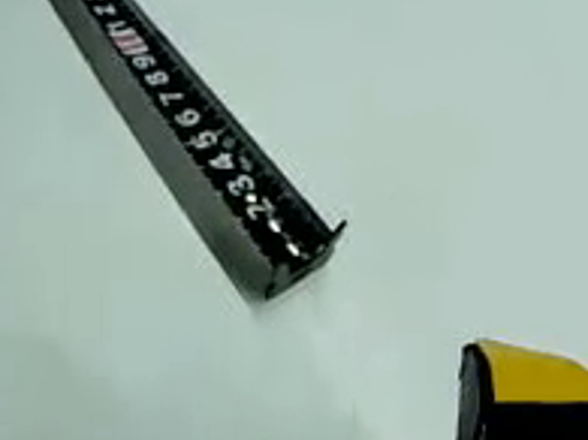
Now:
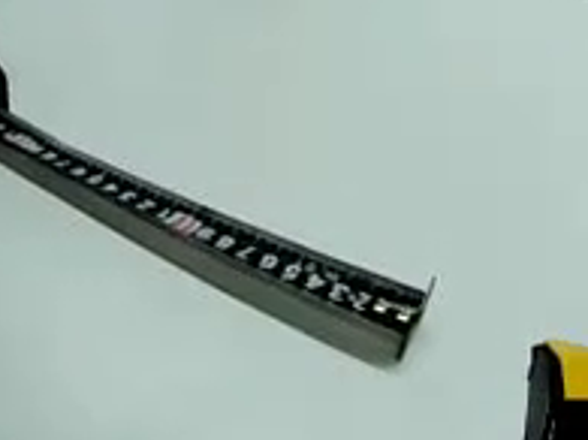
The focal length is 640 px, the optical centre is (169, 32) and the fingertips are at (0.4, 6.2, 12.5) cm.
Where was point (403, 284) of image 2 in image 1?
[313, 210]
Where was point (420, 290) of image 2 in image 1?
[328, 228]
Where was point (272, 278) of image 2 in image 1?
[180, 139]
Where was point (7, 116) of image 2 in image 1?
out of view
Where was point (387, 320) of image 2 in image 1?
[271, 245]
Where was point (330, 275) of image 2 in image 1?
[243, 162]
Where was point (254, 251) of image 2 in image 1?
[180, 100]
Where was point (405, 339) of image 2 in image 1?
[285, 276]
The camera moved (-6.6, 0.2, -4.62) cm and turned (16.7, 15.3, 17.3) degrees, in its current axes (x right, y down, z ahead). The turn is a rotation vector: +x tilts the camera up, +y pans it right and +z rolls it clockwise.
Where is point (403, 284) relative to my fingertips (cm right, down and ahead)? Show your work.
Match in image 1: (313, 210)
Lens distortion: too large to triangulate
Depth ≈ 21.1 cm
Right of the camera ≈ 8.6 cm
Down from the camera ≈ 9.2 cm
From the fingertips = (right, down, depth) − fingertips = (8.6, 9.2, 21.1) − (0.4, 6.2, 12.5) = (8.2, 3.0, 8.6) cm
Between the fingers? no
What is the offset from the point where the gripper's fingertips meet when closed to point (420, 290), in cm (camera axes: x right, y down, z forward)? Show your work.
Match in image 1: (328, 228)
Lens distortion: too large to triangulate
Depth ≈ 20.6 cm
Right of the camera ≈ 9.1 cm
Down from the camera ≈ 9.4 cm
From the fingertips = (right, down, depth) − fingertips = (9.1, 9.4, 20.6) − (0.4, 6.2, 12.5) = (8.7, 3.2, 8.1) cm
Between the fingers? no
